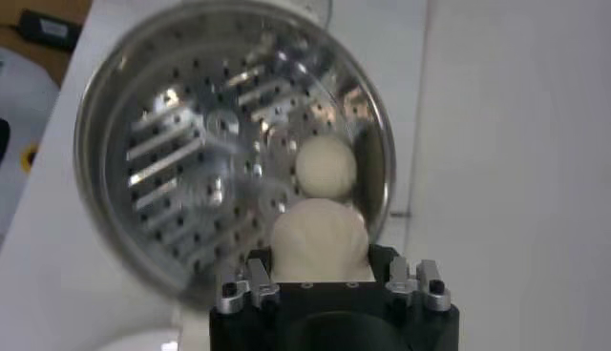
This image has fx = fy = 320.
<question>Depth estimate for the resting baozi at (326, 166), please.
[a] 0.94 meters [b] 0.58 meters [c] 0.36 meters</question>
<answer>c</answer>
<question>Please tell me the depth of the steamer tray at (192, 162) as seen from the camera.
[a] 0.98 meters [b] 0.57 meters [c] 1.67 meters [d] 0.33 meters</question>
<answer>d</answer>
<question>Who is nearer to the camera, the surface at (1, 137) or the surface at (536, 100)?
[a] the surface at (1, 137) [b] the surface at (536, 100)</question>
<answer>b</answer>
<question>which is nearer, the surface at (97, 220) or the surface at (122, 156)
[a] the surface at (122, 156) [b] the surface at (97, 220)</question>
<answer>b</answer>
